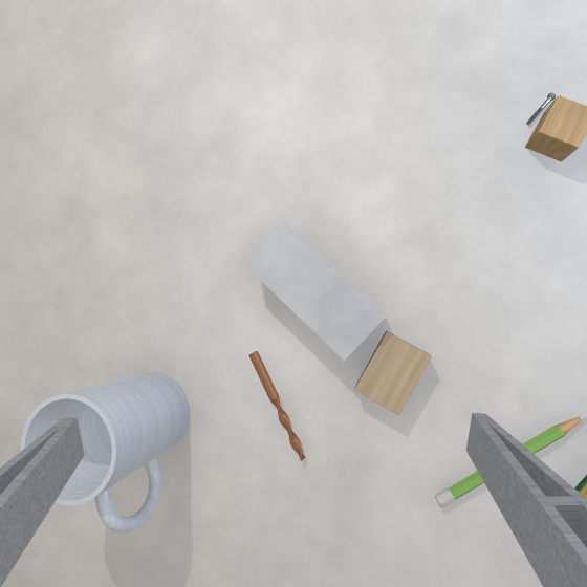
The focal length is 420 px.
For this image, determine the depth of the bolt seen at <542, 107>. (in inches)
Roughly 12.2 inches
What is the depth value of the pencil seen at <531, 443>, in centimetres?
Roughly 29.6 centimetres
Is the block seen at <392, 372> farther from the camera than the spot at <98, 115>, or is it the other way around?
The spot at <98, 115>
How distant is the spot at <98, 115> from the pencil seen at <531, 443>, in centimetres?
Roughly 45.6 centimetres
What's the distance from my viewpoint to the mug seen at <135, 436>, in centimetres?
Roughly 27.7 centimetres
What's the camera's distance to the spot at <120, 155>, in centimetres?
Roughly 38.3 centimetres
